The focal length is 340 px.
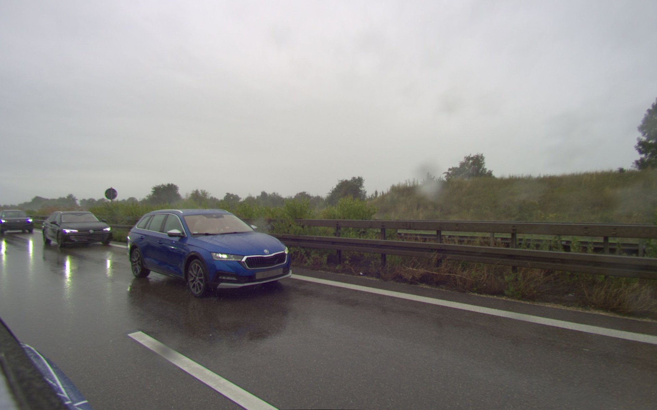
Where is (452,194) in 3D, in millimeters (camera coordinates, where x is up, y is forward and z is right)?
(943, 35892, 13626)

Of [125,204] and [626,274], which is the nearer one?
[626,274]

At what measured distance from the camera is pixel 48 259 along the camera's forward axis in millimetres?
10646

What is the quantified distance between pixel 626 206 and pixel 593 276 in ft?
82.7

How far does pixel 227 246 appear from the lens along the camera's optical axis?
19.3 feet

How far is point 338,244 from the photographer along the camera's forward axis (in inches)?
327

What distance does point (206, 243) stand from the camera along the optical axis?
5.96 metres

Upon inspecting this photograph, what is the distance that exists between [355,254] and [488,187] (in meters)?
30.5

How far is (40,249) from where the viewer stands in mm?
13421

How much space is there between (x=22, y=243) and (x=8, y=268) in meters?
20.5

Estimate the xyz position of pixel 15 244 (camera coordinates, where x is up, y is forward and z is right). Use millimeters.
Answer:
(-2785, 24173, -21807)

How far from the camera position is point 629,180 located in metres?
28.0

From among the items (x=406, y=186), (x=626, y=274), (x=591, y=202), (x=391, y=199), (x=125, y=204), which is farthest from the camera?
(x=406, y=186)

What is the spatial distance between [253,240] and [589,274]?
19.1 feet

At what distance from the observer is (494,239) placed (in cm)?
791

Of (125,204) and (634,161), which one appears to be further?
(634,161)

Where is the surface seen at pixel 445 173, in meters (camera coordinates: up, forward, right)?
(6.53, 75.50, 26.86)

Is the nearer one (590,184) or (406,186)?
(590,184)

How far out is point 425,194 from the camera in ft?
126

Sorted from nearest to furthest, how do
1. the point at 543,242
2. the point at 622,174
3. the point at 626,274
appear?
the point at 626,274 → the point at 543,242 → the point at 622,174

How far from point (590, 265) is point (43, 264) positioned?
12720 millimetres

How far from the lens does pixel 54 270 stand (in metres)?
8.60

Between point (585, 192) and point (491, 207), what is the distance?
7243mm
